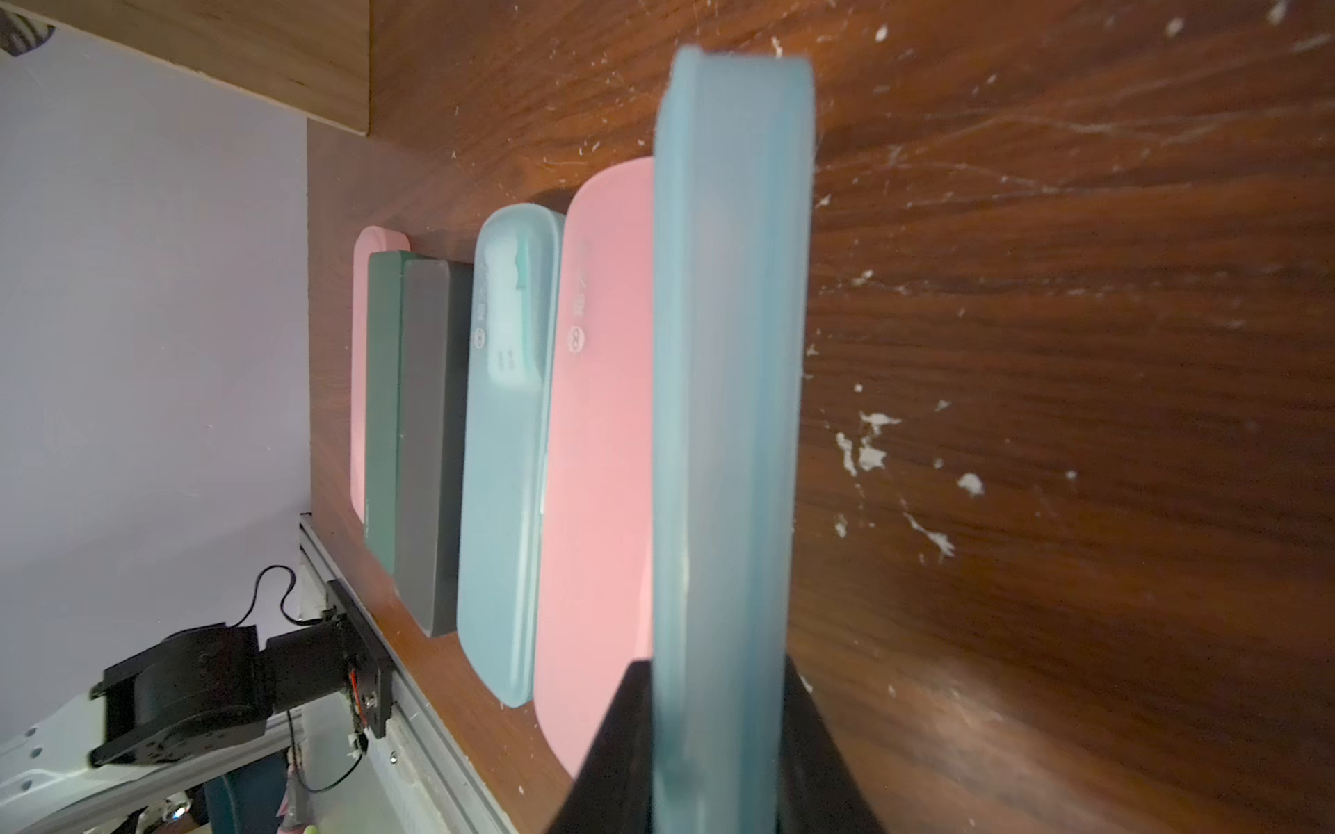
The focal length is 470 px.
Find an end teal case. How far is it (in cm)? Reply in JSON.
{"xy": [516, 262], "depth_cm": 20.5}
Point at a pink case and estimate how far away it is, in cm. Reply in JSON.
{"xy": [595, 583], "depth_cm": 17.6}
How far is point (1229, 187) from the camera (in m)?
0.081
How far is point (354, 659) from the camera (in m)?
0.445
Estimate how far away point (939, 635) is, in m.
0.112
